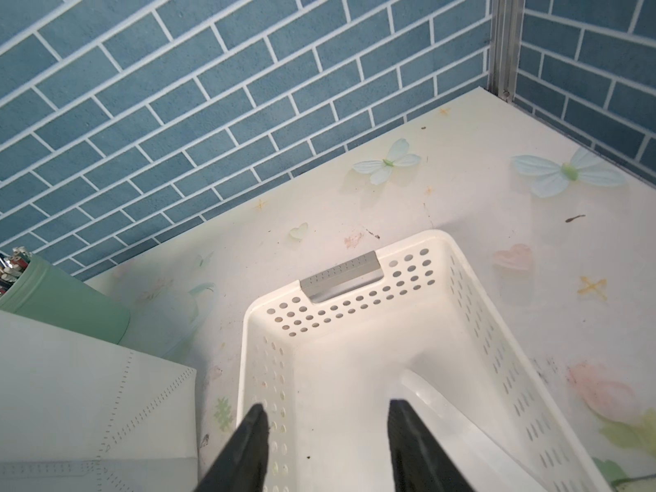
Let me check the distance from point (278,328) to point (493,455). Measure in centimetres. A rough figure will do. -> around 22 cm
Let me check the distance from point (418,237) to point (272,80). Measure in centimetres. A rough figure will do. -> around 37 cm
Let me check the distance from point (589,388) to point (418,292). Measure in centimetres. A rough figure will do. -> around 15 cm
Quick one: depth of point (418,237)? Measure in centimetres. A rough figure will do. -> around 26 cm
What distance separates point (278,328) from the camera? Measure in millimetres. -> around 309 mm
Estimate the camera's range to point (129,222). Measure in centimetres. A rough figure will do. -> around 60 cm
